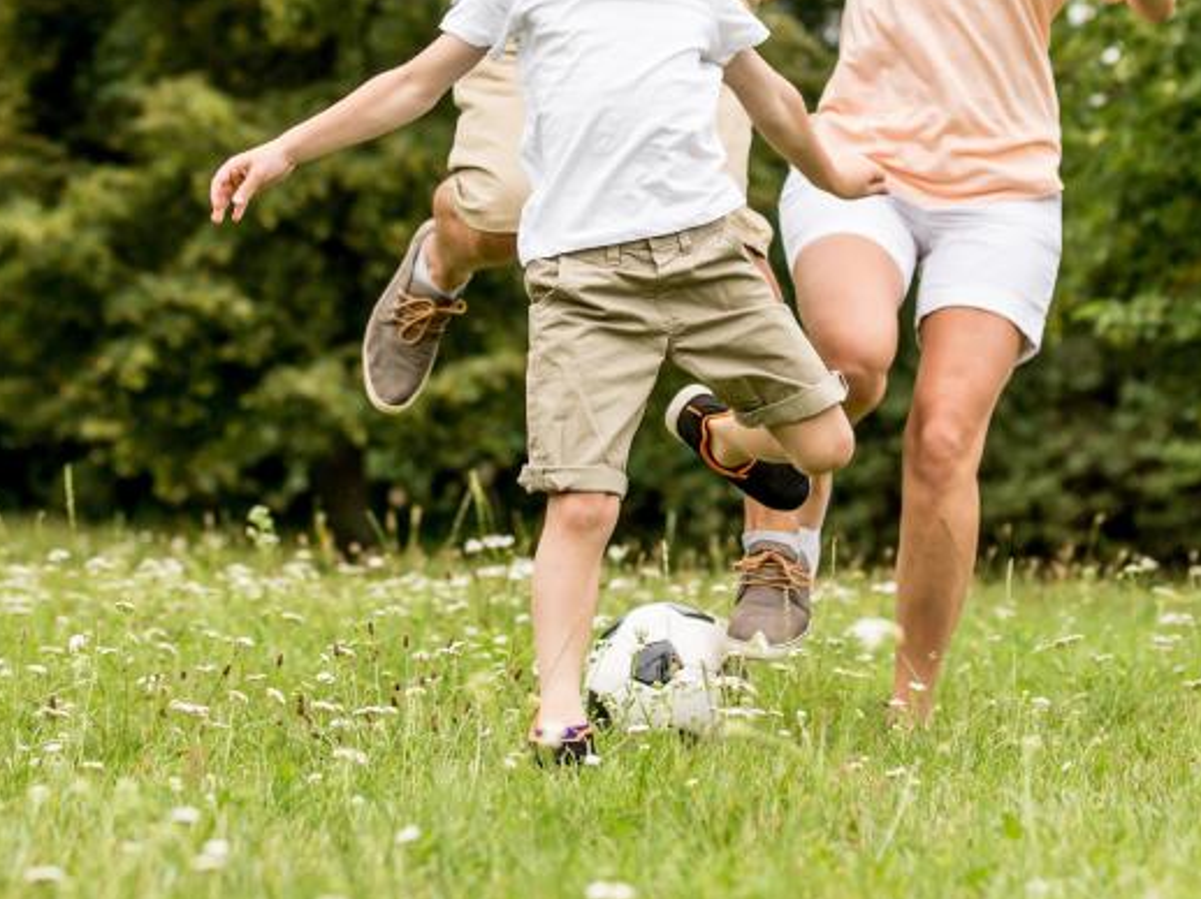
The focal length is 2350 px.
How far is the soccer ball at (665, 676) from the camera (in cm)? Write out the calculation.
Edges: (586, 668), (724, 667)
Physical size ≈ 30.4 cm
Size in pixels = √((724 - 586)² + (668 - 667)²) = 138 px
Distance = focal length × physical size / size in pixels = 2350 × 30.4 / 138 = 517.7 cm
